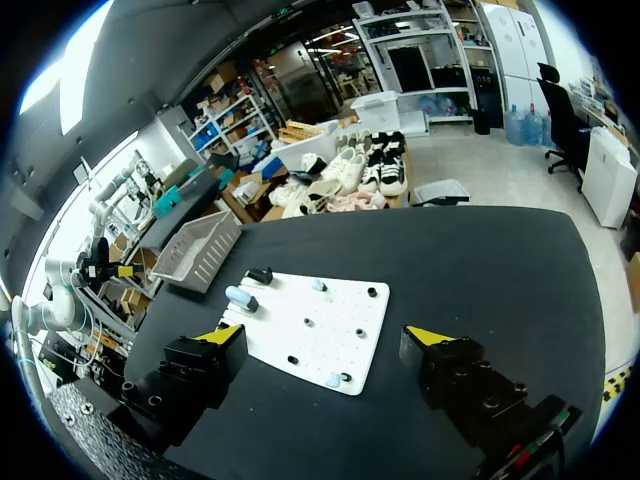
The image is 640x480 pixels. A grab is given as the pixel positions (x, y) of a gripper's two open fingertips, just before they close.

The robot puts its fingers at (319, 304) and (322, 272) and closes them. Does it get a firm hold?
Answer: Yes

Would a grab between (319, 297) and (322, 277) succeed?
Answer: Yes

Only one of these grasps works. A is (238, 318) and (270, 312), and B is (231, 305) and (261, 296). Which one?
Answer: B

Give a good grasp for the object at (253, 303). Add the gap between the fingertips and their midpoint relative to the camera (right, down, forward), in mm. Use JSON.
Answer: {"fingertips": [[239, 313], [251, 290]], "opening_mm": 46, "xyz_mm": [-137, 88, 341]}

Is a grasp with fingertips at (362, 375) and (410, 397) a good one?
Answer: No

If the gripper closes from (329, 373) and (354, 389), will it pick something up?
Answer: Yes

